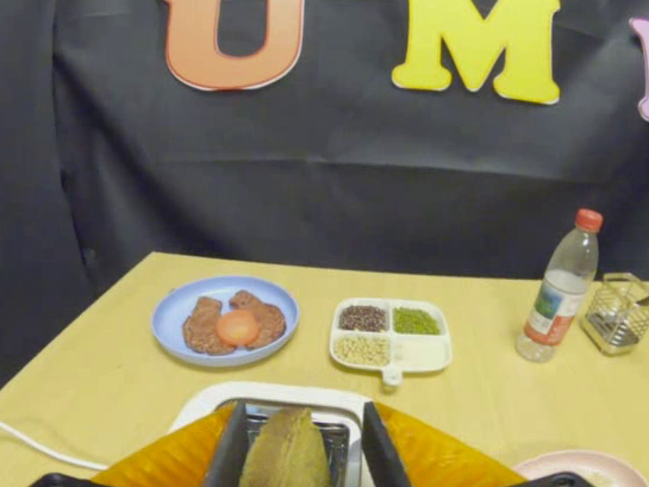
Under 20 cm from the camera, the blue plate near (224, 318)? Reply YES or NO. NO.
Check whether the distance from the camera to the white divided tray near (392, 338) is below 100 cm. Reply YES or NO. YES.
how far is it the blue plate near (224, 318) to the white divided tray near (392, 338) About 22.3 cm.
